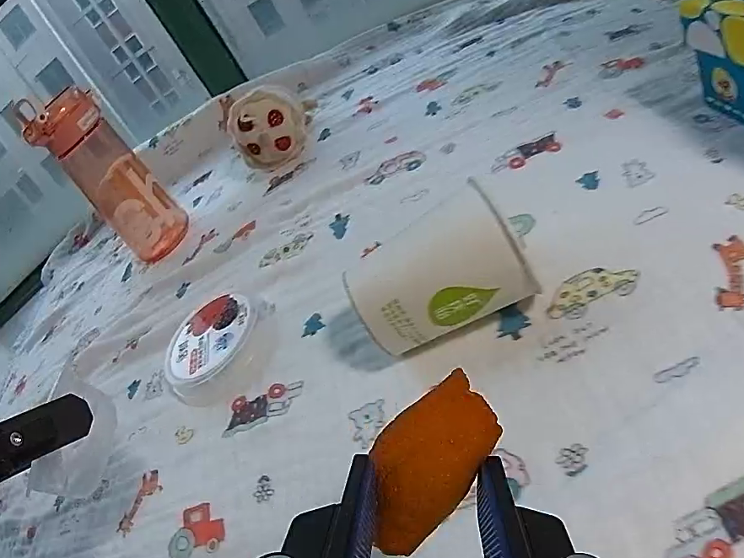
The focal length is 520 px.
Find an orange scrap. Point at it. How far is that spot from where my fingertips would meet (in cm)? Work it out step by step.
Where the fingertips would meet: at (425, 485), depth ~ 12.9 cm
Orange scrap: at (429, 454), depth ~ 13.1 cm
Forward = object depth - fingertip depth = 13.1 - 12.9 = 0.2 cm
Right of the fingertips ~ 0.1 cm
Down from the fingertips ~ -0.8 cm
Distance = sqrt(forward**2 + right**2 + down**2) = sqrt(0.2**2 + 0.1**2 + (-0.8)**2) = 0.8 cm
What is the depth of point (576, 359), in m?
0.237
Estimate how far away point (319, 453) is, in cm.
26.5
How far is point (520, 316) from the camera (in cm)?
26.7
